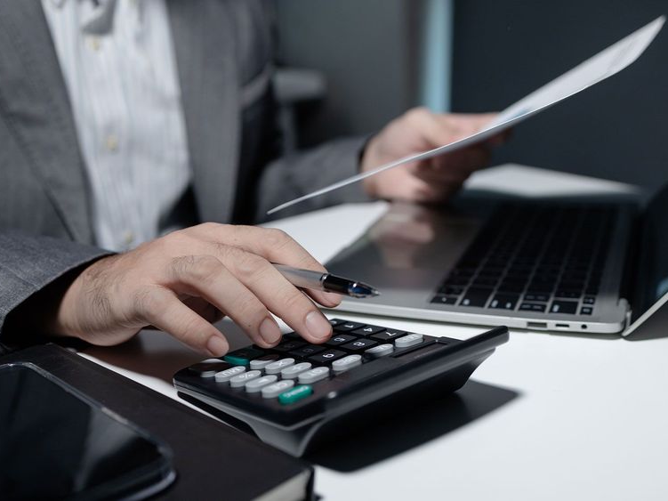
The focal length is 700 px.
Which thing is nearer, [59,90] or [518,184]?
[59,90]

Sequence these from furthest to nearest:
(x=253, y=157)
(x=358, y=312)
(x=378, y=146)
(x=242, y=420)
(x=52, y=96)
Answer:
1. (x=253, y=157)
2. (x=378, y=146)
3. (x=52, y=96)
4. (x=358, y=312)
5. (x=242, y=420)

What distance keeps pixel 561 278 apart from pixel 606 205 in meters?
0.33

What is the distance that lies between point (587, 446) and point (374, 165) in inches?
26.7

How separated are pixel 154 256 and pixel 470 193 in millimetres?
683

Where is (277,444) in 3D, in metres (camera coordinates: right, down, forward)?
(-0.03, 0.09, 0.33)

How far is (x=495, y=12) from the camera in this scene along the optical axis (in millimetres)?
1433

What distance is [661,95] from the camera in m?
1.19

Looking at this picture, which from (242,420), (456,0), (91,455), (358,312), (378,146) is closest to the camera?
(91,455)

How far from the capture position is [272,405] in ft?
1.06

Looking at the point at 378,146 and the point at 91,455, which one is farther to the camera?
the point at 378,146

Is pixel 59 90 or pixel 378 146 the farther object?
pixel 378 146

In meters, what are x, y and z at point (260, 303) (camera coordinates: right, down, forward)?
(-0.04, 0.03, 0.41)

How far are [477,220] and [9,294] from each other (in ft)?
1.72

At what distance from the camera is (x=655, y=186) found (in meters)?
1.24

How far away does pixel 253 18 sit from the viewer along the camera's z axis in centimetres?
111

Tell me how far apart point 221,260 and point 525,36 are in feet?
3.56

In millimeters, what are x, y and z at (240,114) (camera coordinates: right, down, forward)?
(-141, -206, 1057)

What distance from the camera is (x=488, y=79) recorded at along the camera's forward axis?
147 centimetres

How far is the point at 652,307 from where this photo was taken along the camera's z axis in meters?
0.45

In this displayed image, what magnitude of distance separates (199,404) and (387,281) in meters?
0.24

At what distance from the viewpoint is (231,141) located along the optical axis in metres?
1.01

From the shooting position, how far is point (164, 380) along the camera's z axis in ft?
1.41
